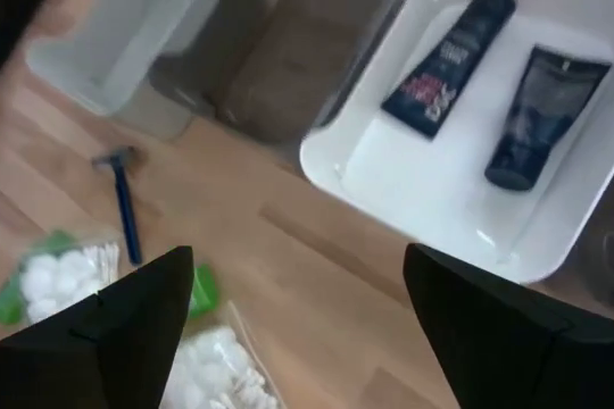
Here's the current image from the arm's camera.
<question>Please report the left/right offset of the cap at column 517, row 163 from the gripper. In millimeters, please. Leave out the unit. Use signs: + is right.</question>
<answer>+136</answer>
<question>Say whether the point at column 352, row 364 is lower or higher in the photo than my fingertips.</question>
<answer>lower</answer>
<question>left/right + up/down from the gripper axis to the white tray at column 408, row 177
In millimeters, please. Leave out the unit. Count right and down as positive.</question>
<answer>+86, +21</answer>
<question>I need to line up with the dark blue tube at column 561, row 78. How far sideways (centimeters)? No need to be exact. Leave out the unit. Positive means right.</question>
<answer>+18</answer>
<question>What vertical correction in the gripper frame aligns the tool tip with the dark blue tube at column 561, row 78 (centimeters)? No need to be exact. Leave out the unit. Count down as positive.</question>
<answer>-5</answer>
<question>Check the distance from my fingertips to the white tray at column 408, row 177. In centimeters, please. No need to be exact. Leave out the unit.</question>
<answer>19</answer>
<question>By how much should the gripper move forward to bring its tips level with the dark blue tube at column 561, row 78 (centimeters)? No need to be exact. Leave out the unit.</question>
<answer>16</answer>
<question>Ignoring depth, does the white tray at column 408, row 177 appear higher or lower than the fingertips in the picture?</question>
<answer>higher</answer>
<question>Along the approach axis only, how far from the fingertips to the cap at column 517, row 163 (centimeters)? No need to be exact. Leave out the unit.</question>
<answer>12</answer>
